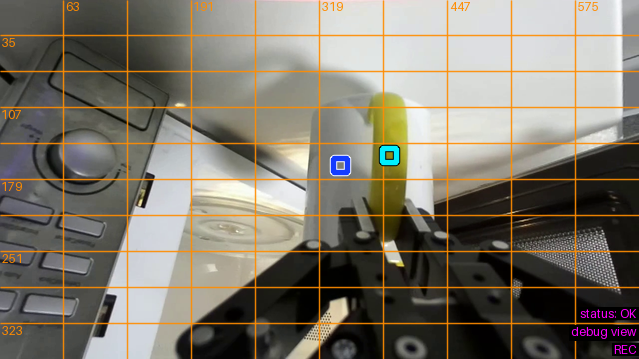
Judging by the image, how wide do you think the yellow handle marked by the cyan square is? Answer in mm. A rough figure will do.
about 16 millimetres

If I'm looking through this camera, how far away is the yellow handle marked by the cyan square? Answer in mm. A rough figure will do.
about 154 millimetres

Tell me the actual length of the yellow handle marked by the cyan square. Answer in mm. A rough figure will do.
about 72 millimetres

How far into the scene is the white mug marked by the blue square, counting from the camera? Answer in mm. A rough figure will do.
about 178 millimetres

